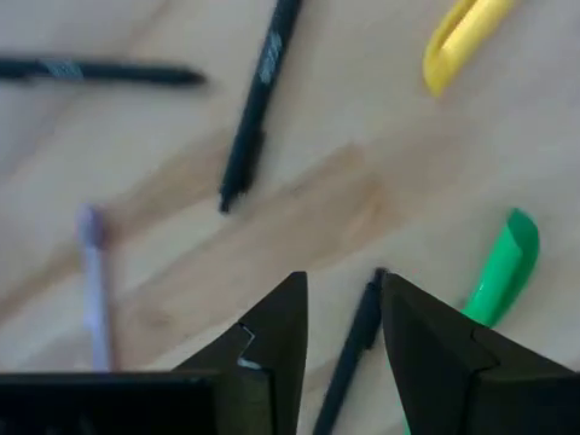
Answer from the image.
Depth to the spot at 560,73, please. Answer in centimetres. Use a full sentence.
Relative to the camera, the spot at 560,73 sits at a depth of 16.3 centimetres.
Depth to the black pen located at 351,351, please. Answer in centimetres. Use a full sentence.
Relative to the camera, the black pen located at 351,351 sits at a depth of 21.1 centimetres.
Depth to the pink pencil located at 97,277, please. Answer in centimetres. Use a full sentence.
Relative to the camera, the pink pencil located at 97,277 sits at a depth of 24.9 centimetres.
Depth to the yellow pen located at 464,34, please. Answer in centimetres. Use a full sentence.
Relative to the camera, the yellow pen located at 464,34 sits at a depth of 16.2 centimetres.
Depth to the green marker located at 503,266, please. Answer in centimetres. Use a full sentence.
Relative to the camera, the green marker located at 503,266 sits at a depth of 17.7 centimetres.
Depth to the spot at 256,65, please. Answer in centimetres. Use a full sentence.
Relative to the camera, the spot at 256,65 sits at a depth of 19.2 centimetres.
